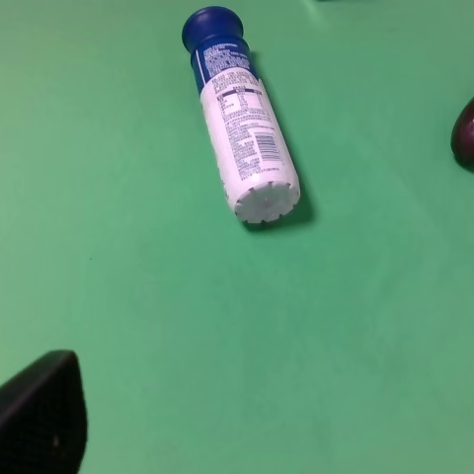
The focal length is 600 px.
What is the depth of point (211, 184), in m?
0.406
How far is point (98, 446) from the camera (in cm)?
32.7
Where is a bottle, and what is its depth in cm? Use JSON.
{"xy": [259, 177], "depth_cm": 36.0}
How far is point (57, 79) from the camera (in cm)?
43.7
